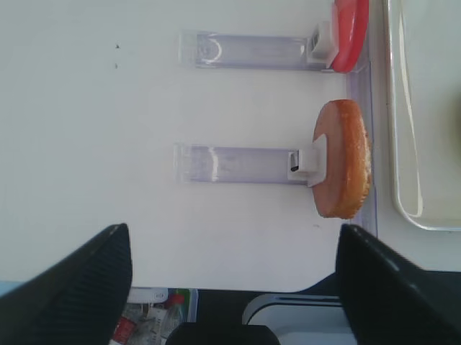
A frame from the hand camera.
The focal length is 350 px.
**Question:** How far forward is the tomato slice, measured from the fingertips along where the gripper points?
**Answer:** 198 millimeters

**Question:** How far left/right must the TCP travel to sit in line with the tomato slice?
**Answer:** Right: 98 millimeters

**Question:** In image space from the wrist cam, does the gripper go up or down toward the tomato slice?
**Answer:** Up

